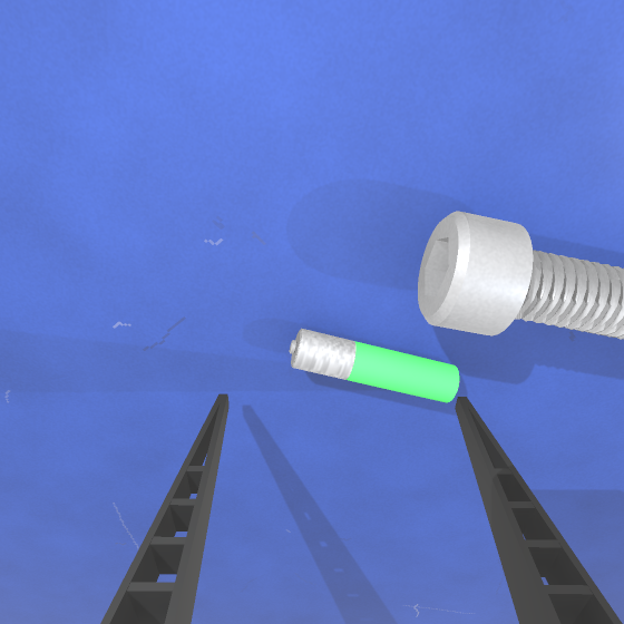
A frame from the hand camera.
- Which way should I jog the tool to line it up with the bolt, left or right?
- right
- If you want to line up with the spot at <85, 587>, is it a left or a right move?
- left
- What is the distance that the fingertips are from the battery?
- approx. 1.7 cm
